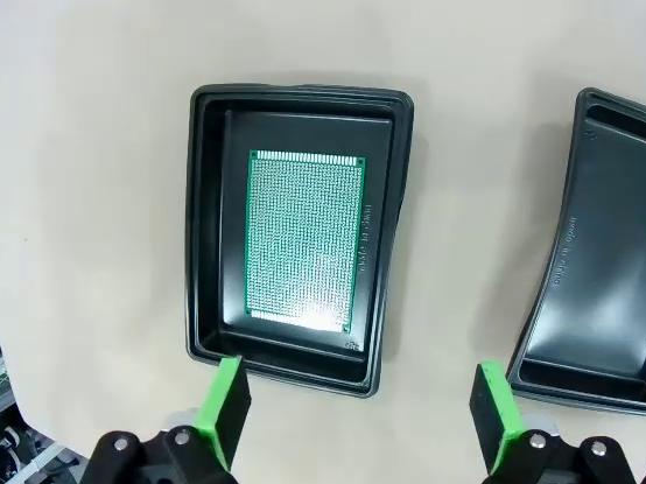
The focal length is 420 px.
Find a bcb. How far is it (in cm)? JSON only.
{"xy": [303, 244], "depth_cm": 27.9}
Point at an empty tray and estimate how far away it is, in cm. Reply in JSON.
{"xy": [622, 265], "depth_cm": 23.9}
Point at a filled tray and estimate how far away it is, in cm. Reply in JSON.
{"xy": [204, 231], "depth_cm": 27.1}
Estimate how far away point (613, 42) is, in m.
0.21
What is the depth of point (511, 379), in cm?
23.7
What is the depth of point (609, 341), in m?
0.25
